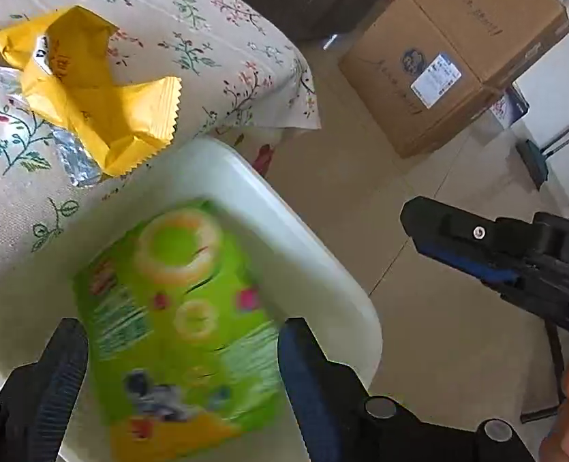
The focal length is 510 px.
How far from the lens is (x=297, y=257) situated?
32.0 cm

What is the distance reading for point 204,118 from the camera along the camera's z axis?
0.879 ft

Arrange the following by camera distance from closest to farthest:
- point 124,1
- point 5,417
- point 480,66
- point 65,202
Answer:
1. point 5,417
2. point 65,202
3. point 124,1
4. point 480,66

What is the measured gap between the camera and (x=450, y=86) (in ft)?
3.750

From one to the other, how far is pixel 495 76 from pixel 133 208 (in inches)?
42.62

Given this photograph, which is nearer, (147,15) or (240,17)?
(147,15)

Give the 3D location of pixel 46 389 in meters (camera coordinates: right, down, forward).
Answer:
(-0.042, 0.030, 0.070)

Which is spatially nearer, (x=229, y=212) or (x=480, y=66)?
(x=229, y=212)

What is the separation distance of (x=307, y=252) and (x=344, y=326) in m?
0.064

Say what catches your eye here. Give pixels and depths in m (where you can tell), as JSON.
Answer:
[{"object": "green snack bag", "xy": [178, 341]}, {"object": "white bin", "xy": [300, 261], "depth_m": 0.321}, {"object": "crumpled yellow wrapper", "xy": [75, 81]}]

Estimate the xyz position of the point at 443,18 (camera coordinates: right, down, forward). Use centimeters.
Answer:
(45.2, -55.2, 105.9)

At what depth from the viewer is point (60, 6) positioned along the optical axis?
0.238m

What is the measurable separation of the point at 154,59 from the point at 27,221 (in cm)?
14.8

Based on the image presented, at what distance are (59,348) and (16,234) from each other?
104mm

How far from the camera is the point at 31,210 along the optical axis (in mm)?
170

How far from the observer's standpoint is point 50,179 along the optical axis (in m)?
0.181

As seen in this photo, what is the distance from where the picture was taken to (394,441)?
6.4 cm

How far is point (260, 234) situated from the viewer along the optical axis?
1.068 ft
